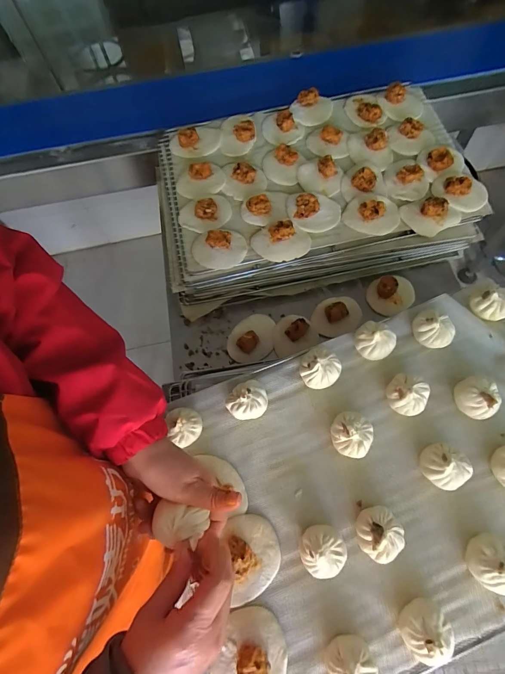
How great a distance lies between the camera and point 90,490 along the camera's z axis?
0.916ft

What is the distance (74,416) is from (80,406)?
0.50 inches

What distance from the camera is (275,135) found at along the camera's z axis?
0.75 metres

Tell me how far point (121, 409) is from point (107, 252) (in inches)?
64.18

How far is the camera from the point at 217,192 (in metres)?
0.70

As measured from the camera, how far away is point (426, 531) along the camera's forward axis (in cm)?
42.5

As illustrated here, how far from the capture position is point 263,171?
703mm

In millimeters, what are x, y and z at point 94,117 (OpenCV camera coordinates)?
(-432, -599, 926)

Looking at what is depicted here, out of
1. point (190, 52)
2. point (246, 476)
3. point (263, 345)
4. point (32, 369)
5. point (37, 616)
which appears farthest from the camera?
point (190, 52)

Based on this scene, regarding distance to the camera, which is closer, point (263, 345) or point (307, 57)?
point (263, 345)

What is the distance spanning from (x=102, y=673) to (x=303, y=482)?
0.908 feet

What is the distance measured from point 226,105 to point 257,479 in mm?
934

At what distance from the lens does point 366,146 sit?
0.70 metres

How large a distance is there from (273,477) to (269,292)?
1.207 ft

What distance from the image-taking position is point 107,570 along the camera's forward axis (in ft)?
0.95

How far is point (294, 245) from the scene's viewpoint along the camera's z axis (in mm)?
643

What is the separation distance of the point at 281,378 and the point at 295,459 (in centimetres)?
11.6

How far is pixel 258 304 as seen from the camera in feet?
2.36

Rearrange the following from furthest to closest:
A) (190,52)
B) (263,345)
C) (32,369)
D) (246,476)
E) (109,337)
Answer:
1. (190,52)
2. (263,345)
3. (246,476)
4. (109,337)
5. (32,369)

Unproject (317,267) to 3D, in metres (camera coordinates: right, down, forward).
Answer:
(0.129, -0.137, 0.668)

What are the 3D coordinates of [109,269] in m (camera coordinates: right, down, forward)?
(-0.718, -0.339, 1.705)

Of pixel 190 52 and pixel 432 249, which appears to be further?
pixel 190 52

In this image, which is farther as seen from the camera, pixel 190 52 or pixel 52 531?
pixel 190 52
